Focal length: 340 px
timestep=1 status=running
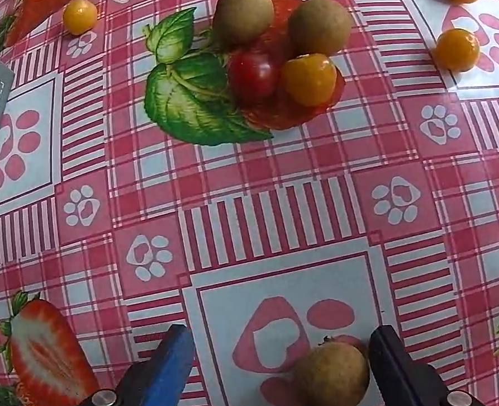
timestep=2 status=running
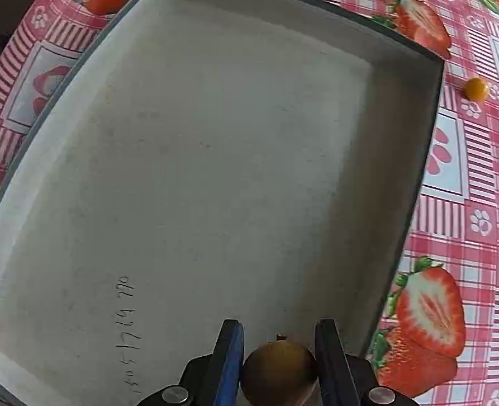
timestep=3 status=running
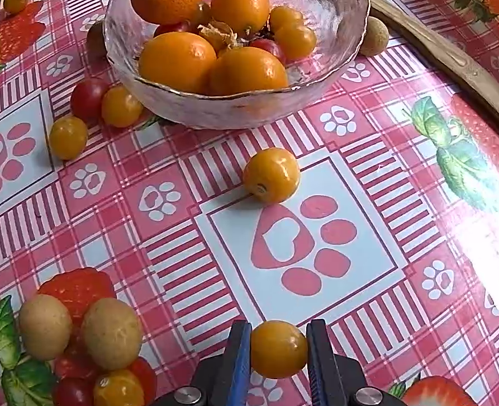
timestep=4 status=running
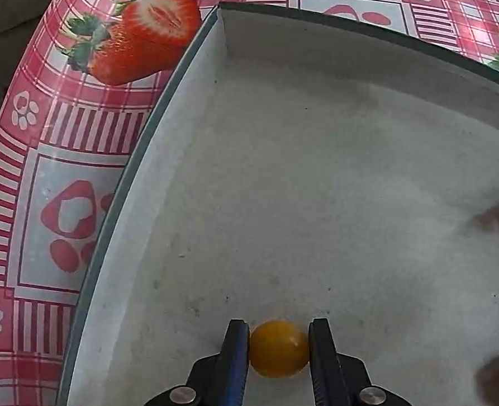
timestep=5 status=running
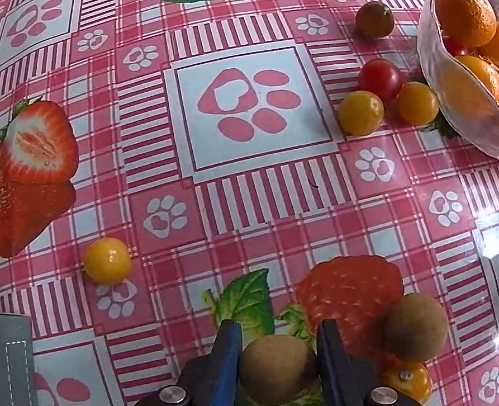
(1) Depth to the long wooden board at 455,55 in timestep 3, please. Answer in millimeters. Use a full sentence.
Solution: Relative to the camera, the long wooden board at 455,55 in timestep 3 sits at a depth of 190 mm.
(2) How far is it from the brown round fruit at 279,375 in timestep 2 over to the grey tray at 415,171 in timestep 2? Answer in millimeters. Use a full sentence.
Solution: Going straight from the brown round fruit at 279,375 in timestep 2 to the grey tray at 415,171 in timestep 2 covers 136 mm.
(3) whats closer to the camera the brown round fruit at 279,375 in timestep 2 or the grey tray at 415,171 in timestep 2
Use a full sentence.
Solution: The nearer to the camera, of the brown round fruit at 279,375 in timestep 2 and the grey tray at 415,171 in timestep 2, is the brown round fruit.
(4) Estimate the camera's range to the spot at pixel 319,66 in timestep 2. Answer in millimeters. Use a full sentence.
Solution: The camera sees the spot at pixel 319,66 in timestep 2 at a depth of 224 mm.
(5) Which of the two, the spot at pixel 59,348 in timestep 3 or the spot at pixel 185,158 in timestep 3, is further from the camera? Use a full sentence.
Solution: Between the spot at pixel 59,348 in timestep 3 and the spot at pixel 185,158 in timestep 3, the object deeper in the scene is the spot at pixel 185,158 in timestep 3.
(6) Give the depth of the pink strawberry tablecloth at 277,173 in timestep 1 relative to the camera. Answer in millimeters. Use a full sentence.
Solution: In camera coordinates, the pink strawberry tablecloth at 277,173 in timestep 1 has a depth of 133 mm.
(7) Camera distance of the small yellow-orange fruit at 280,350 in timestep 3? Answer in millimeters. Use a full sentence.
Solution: The estimated depth of the small yellow-orange fruit at 280,350 in timestep 3 from the camera is 104 mm.
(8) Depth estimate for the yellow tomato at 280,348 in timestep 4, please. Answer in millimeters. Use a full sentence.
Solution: Along the camera's viewing axis, the yellow tomato at 280,348 in timestep 4 is 104 mm out.
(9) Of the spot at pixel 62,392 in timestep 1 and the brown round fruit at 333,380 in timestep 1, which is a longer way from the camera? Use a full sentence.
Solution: Of the spot at pixel 62,392 in timestep 1 and the brown round fruit at 333,380 in timestep 1, the more distant from the viewpoint is the spot at pixel 62,392 in timestep 1.
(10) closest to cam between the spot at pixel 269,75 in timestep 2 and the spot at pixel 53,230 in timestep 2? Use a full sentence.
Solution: Of the spot at pixel 269,75 in timestep 2 and the spot at pixel 53,230 in timestep 2, the camera is closer to the spot at pixel 53,230 in timestep 2.
